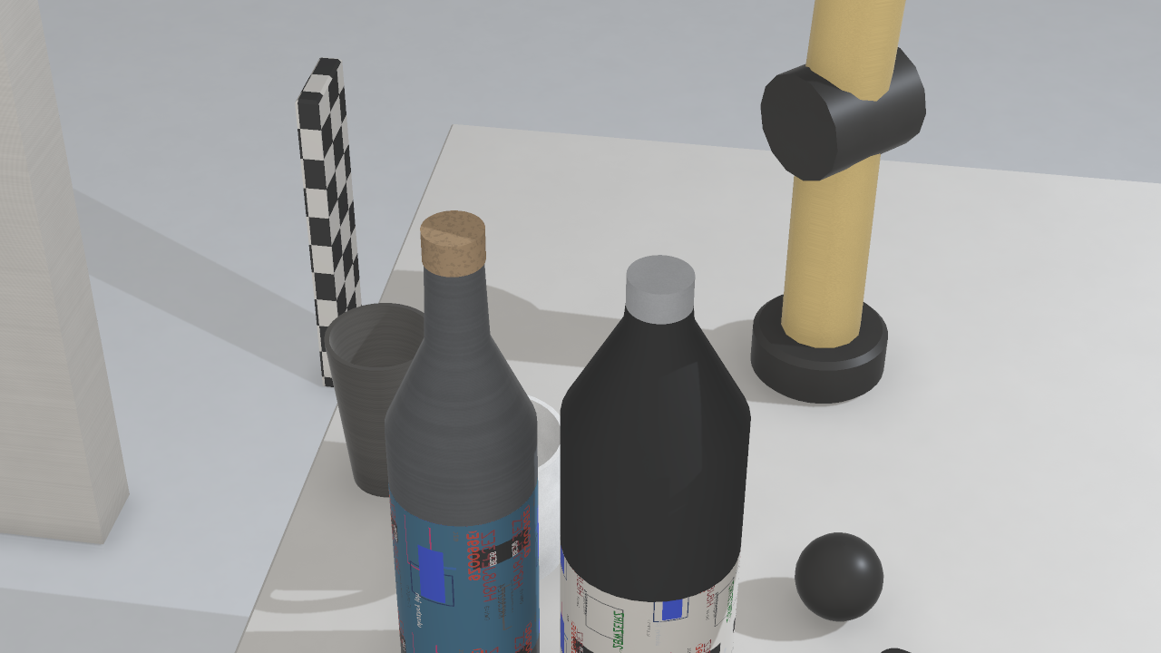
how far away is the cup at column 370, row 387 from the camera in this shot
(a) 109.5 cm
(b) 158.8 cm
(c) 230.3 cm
a
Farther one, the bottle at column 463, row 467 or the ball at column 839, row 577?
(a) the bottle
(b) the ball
b
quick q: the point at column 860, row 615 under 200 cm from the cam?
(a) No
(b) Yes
b
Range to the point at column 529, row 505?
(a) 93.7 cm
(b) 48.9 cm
a
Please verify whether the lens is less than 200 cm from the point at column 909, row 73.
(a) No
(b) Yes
b
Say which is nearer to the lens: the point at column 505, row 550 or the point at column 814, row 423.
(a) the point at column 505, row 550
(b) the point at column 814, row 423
a
